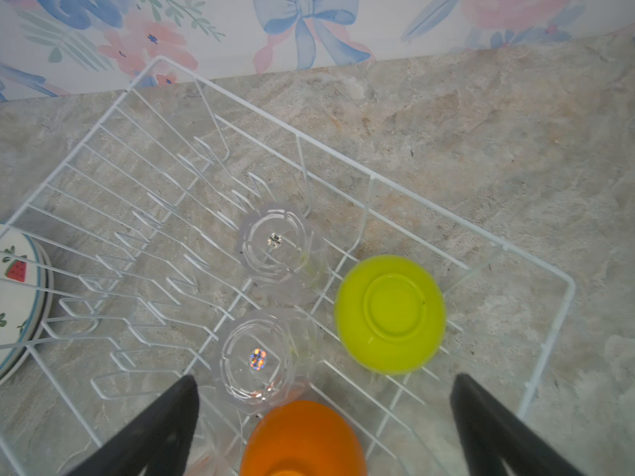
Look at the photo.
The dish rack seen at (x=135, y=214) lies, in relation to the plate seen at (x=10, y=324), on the right side of it in the image.
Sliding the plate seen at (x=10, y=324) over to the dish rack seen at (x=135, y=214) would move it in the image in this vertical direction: up.
